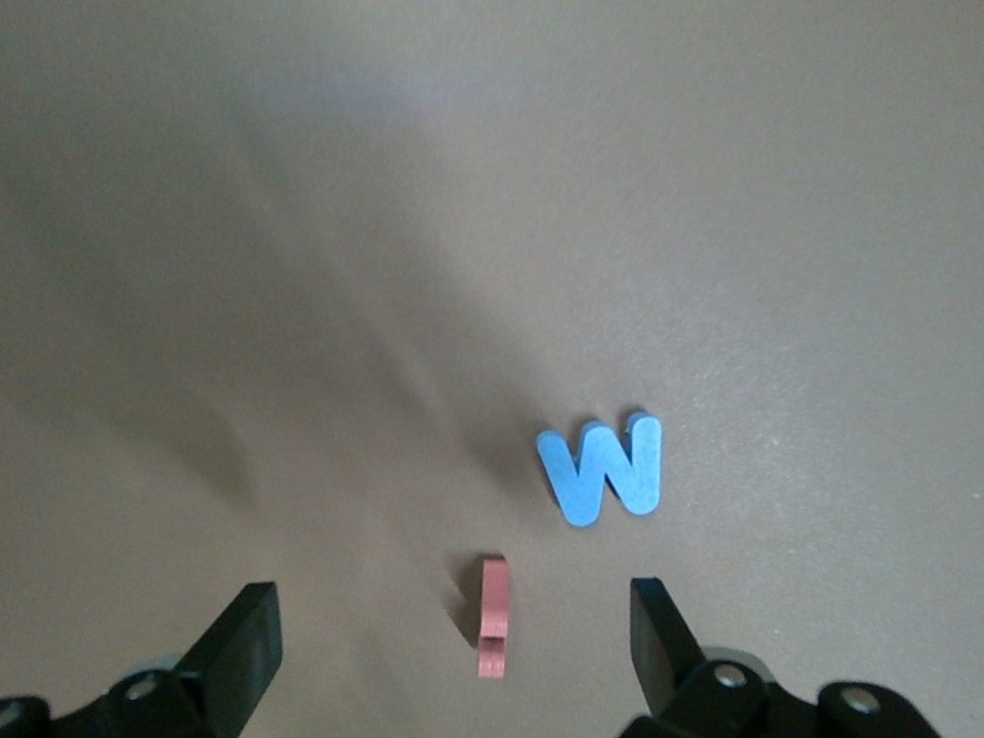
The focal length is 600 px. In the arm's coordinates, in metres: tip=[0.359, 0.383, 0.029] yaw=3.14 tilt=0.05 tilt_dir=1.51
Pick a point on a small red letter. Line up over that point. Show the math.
Small red letter: at (492, 615)
Spot straight below the gripper: (462, 531)
Gap right in the picture ≈ 0.009 m
Gap up in the picture ≈ -0.023 m
Picture right, in the arm's axes = (cos(yaw), sin(yaw)) = (cos(3.14), sin(3.14)) = (-1.000, 0.002)
Picture up, in the arm's axes = (-sin(yaw), cos(yaw)) = (-0.002, -1.000)
Move = gap right × picture right + gap up × picture up = 0.009 × (-1.000, 0.002) + (-0.023) × (-0.002, -1.000) = (-0.009, 0.023) m
Goal = tip + move = (0.359, 0.383) + (-0.009, 0.023) = (0.350, 0.406) m
Length of the move = √((-0.009)² + 0.023²) = 0.025 m
Lined up before the move (within 0.02 m)? 0.025 ≥ 0.02, so no
